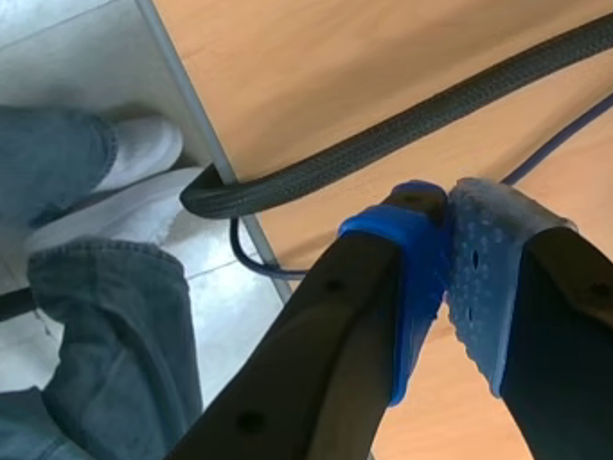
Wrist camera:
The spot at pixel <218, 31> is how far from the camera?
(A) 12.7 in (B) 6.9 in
(A) 12.7 in
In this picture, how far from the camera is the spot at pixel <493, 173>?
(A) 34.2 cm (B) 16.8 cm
(A) 34.2 cm
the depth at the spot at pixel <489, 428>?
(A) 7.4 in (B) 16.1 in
(B) 16.1 in
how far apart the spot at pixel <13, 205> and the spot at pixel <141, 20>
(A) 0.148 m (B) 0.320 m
(B) 0.320 m
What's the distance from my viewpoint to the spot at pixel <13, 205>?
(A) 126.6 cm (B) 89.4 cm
(B) 89.4 cm
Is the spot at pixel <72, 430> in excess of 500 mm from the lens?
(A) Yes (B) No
(A) Yes
